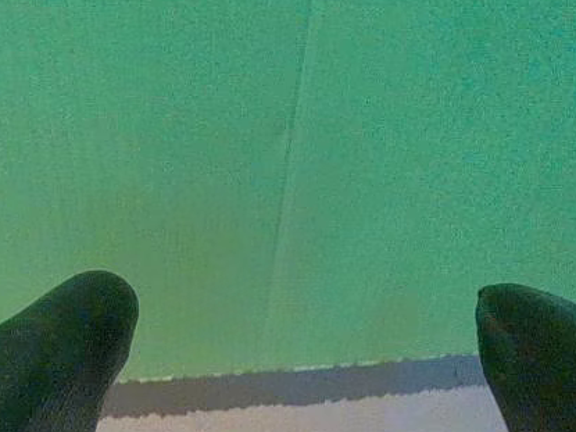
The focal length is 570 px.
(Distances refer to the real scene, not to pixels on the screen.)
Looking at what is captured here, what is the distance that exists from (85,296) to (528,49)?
10.7cm

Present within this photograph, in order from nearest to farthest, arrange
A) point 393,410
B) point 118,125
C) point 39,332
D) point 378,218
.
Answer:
point 39,332 < point 118,125 < point 378,218 < point 393,410

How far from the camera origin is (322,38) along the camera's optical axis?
0.391 feet

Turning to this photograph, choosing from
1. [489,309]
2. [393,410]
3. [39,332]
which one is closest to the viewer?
[39,332]

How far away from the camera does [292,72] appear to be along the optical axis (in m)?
0.121

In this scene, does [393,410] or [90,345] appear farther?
[393,410]

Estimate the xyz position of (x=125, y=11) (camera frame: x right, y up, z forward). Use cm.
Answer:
(-3.1, 3.9, 11.0)

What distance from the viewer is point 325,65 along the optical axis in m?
0.122

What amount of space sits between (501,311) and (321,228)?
5.8 centimetres

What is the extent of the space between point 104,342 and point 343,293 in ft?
0.300

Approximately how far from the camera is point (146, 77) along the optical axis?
11.7 centimetres

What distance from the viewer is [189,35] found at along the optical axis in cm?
11.4

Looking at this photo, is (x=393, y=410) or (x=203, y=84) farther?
(x=393, y=410)

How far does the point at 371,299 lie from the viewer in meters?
0.168

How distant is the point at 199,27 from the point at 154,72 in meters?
0.013

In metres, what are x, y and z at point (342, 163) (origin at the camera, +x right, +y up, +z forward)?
(0.012, 0.012, 0.136)

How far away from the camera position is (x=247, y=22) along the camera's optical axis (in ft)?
0.377

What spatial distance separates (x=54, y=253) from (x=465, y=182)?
0.337 ft

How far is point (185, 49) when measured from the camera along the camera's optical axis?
11.6cm

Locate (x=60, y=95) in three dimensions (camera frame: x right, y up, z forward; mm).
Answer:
(-47, 25, 116)

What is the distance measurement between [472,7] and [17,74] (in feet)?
0.309

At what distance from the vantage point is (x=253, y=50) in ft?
0.387

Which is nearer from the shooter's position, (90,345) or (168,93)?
(90,345)
